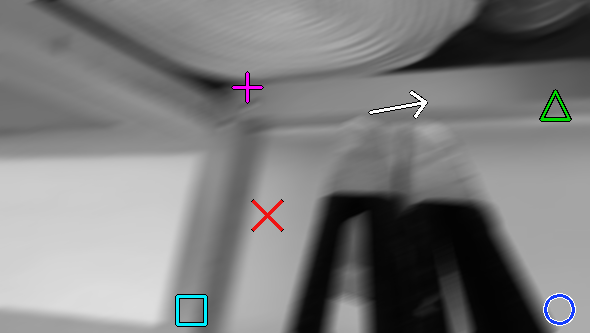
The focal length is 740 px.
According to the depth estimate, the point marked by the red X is 495 mm from the camera.
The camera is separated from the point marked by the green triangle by 418 mm.
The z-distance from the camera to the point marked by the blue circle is 407 mm.
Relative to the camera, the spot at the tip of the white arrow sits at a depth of 446 mm.
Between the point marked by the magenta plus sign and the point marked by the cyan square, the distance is 154 mm.
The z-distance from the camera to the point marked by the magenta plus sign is 511 mm.
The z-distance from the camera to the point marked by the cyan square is 482 mm.
